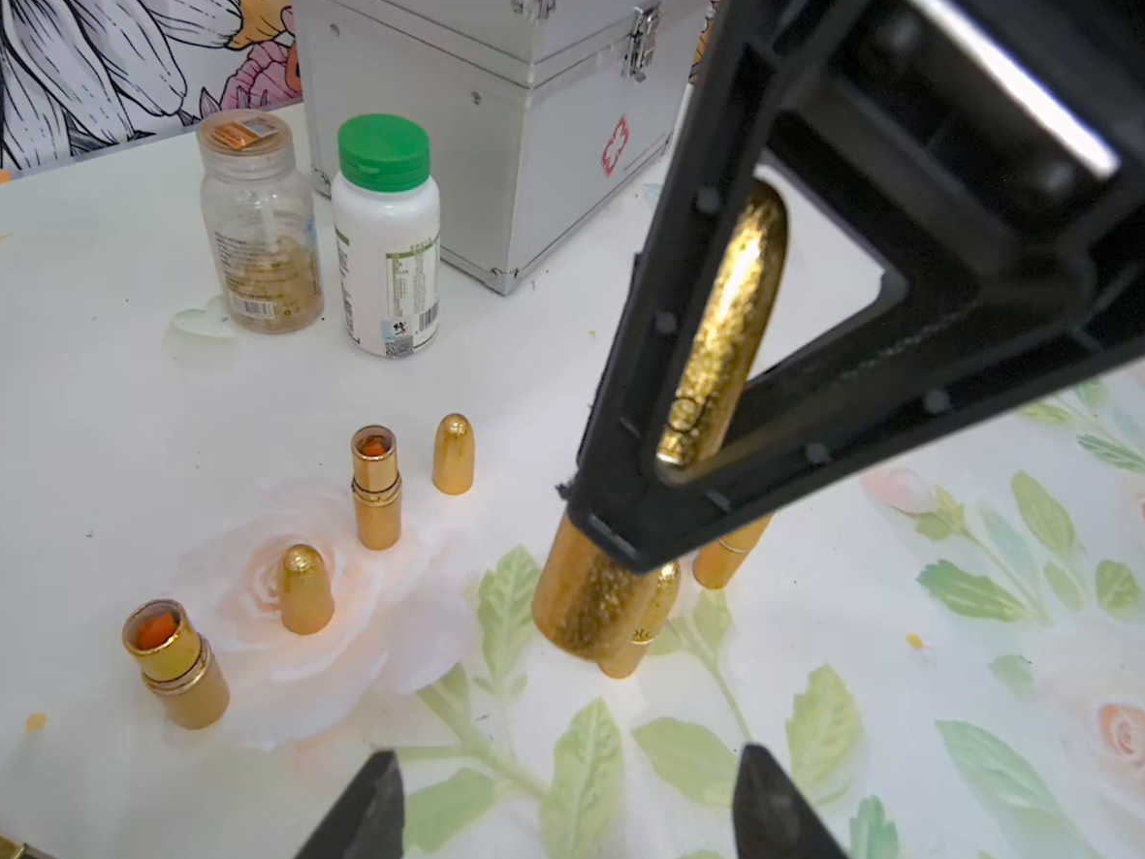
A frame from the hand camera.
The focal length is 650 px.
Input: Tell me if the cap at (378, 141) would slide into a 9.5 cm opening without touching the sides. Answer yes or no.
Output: yes
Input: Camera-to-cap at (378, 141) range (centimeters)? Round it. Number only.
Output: 29
